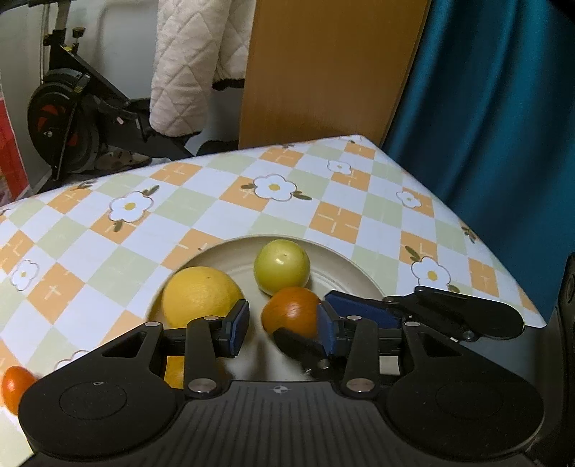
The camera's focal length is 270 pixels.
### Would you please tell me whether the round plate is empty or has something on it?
It has fruit on it

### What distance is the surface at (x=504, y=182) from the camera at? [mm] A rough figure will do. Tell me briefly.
Maybe 342 mm.

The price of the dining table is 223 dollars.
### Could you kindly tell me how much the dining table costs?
223 dollars

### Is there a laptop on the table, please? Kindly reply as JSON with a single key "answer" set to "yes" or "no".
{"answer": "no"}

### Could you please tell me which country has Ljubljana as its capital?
Ljubljana is the capital of Slovenia.

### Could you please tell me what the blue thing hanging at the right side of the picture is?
It is a blue curtain.

